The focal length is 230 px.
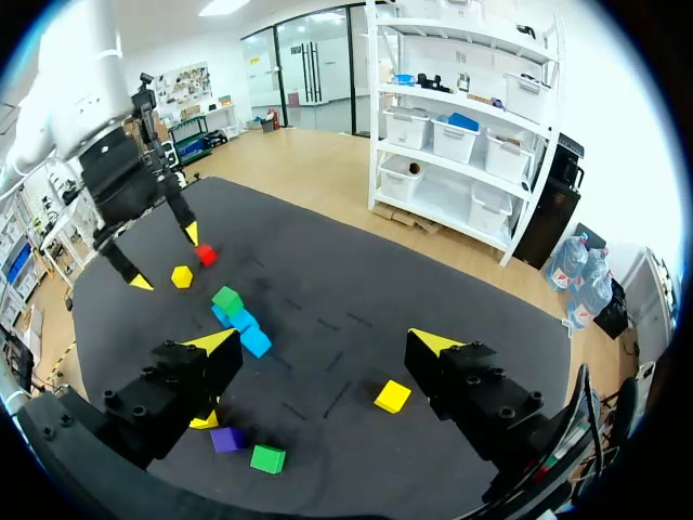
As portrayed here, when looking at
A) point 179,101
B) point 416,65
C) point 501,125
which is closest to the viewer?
point 501,125

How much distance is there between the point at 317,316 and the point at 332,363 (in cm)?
7.8

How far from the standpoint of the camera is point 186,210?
25.0 centimetres

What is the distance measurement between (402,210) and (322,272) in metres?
1.34

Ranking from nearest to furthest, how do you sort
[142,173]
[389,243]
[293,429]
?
1. [142,173]
2. [293,429]
3. [389,243]

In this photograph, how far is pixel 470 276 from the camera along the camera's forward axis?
36.0 cm

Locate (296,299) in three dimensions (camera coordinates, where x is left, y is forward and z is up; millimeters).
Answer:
(58, 359, -75)

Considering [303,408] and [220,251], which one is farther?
[220,251]

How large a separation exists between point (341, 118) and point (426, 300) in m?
3.27

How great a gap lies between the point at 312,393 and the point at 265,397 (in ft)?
0.20

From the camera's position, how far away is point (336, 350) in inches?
11.54

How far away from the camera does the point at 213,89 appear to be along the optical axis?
2624mm

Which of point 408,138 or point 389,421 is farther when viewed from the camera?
point 408,138

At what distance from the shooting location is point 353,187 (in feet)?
6.29

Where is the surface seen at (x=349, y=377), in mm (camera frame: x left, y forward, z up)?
(-21, 263, -160)

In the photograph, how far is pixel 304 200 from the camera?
181.5cm

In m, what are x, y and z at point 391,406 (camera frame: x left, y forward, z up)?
(-0.065, 0.207, -0.171)

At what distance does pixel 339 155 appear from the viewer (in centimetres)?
245.3

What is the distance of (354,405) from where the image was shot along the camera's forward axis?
0.772ft

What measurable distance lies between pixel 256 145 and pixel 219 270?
3156mm

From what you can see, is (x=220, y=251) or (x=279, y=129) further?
(x=279, y=129)

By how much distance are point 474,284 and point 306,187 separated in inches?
70.56

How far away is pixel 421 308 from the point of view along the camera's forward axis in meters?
0.33
